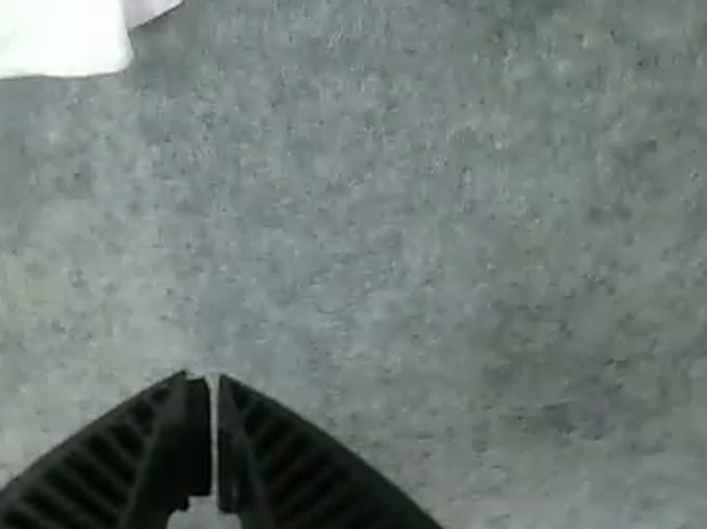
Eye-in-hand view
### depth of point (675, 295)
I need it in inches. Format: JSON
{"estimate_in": 8.4}

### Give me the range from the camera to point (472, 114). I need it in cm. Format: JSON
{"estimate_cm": 19.4}

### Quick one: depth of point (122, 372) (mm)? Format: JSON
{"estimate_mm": 212}

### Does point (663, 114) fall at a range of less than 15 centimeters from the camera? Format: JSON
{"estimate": false}

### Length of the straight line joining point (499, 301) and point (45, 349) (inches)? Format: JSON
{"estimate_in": 4.4}

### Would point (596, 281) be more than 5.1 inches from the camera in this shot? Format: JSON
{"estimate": true}

